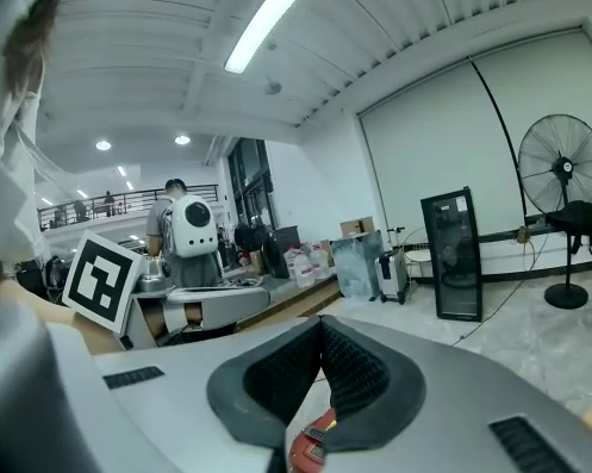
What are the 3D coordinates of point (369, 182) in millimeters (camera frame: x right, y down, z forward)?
(1021, -752, 2280)

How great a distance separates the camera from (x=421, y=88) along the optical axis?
5.021 feet

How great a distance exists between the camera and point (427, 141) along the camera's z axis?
1.695m

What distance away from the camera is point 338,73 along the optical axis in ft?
5.938

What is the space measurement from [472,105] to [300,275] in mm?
3219

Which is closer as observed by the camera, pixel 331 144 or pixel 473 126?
pixel 473 126

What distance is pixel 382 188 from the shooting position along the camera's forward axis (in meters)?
2.332

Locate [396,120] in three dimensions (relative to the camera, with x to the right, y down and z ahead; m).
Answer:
(1.336, -1.602, 1.931)

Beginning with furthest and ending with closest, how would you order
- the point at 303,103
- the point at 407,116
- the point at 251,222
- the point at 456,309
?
the point at 251,222 → the point at 303,103 → the point at 407,116 → the point at 456,309

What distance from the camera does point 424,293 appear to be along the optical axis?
5.527 feet

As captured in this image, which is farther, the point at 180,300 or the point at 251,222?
the point at 251,222

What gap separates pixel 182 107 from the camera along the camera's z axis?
1838 mm

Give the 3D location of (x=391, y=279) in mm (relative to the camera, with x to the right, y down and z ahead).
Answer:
(1007, 473, 1717)

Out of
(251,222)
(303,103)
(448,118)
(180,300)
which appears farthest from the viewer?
(251,222)

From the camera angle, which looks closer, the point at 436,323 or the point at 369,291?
the point at 436,323

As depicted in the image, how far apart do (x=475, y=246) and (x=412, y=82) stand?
7.360 feet

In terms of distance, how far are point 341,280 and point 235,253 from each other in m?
4.966

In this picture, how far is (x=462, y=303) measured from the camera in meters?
1.020

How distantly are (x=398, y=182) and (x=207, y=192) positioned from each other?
23.817ft

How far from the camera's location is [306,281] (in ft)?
8.746

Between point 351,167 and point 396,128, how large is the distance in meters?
0.852

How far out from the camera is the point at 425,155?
1.761m

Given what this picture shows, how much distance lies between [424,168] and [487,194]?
0.840m
